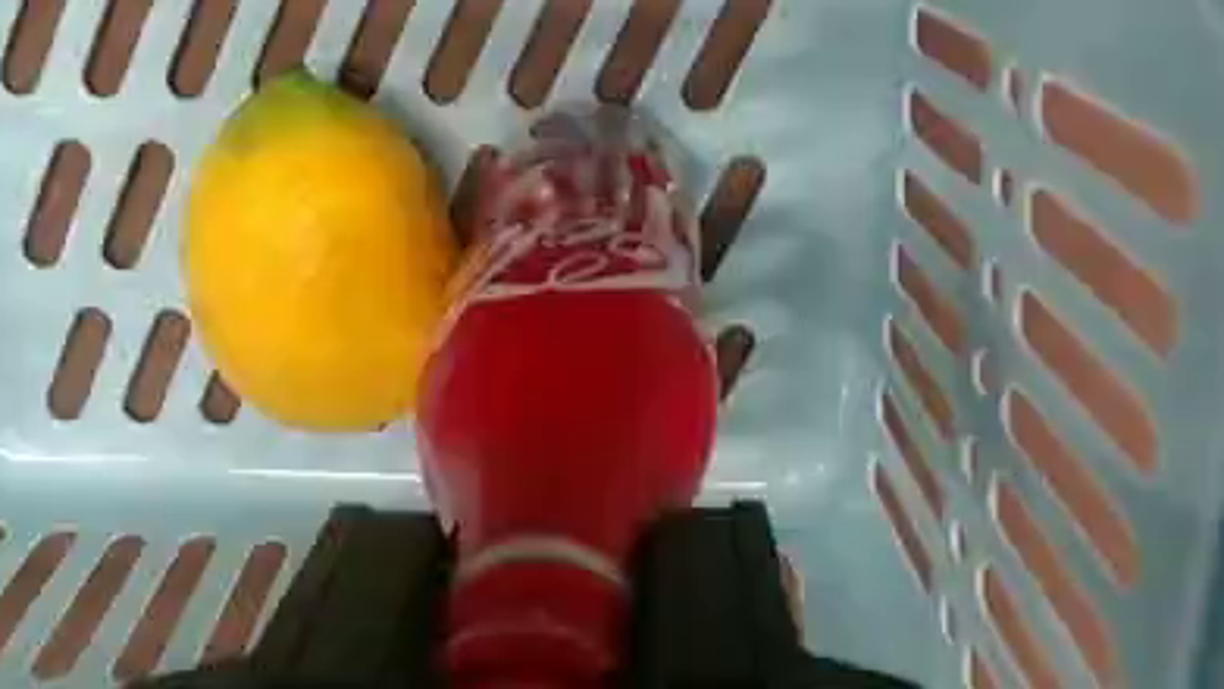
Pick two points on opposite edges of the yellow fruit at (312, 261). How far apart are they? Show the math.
True span ≈ 7.5 cm
Edges: (260, 412), (368, 105)
Apparent span = sqrt((368 - 260)^2 + (412 - 105)^2) = 325 px
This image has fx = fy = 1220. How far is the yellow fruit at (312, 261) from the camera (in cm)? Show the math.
Distance = focal length * true span / apparent span = 1220 * 7.5 / 325 = 28.2 cm
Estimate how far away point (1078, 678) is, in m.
0.20
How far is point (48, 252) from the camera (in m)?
0.32
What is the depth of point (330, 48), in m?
0.30
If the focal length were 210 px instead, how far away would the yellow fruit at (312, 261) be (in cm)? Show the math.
Distance = focal length * true span / apparent span = 210 * 7.5 / 325 = 4.8 cm
